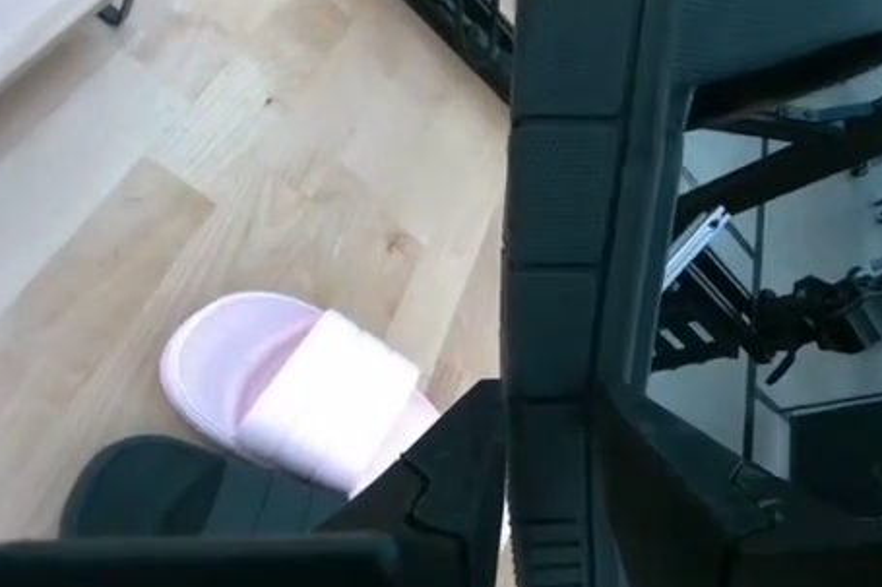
How wide must the gripper open to fit around the strap seen at (x=313, y=427)? Roughly is fine. Reply in plain English. I'd estimate 67 millimeters.
Determine the distance from the shelved pink slide seen at (x=287, y=384) to the black slide seen at (x=157, y=489). Roughly is fine. Reply in plain English. approx 79 millimeters
